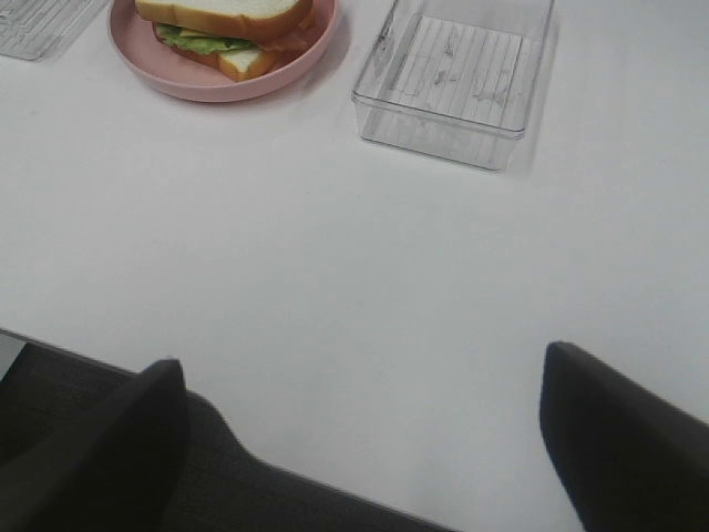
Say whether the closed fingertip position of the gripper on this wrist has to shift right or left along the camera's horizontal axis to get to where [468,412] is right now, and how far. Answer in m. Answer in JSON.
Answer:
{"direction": "right", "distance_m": 0.069}

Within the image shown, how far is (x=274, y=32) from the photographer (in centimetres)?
46.0

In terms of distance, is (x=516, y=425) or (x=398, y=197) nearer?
(x=516, y=425)

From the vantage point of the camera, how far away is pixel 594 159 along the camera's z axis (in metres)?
0.447

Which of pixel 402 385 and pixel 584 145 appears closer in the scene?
pixel 402 385

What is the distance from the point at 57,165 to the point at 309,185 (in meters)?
0.201

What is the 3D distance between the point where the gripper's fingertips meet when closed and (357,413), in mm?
231

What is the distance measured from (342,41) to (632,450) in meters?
0.491

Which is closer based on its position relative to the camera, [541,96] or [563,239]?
[563,239]

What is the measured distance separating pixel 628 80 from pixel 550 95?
0.245 feet

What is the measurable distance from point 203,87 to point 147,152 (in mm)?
69

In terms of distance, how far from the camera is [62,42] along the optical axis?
0.521 m

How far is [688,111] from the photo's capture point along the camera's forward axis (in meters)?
0.475

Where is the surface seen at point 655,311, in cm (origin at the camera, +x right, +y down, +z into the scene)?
(20.3, 4.5, 37.7)

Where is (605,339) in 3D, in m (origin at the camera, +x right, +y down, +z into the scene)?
(0.164, 0.062, 0.366)

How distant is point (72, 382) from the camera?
0.352 metres

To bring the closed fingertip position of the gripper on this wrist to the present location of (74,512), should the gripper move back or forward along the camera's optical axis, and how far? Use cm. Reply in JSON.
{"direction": "back", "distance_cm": 4.5}

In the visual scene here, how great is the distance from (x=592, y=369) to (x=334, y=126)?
0.387 metres

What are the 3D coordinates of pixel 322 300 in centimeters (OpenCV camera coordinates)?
(-2.2, 3.8, 38.0)

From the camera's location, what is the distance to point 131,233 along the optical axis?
1.341ft

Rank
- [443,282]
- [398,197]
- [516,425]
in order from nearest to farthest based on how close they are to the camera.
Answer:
1. [516,425]
2. [443,282]
3. [398,197]

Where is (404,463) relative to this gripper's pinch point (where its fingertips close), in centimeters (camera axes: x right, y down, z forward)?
(2.9, 9.6, 20.5)

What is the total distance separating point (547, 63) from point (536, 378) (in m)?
0.299

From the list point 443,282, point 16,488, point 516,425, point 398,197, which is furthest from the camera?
point 398,197

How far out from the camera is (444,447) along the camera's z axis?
33.0 centimetres

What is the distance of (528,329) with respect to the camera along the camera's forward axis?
1.212 ft

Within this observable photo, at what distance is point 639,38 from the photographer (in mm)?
523
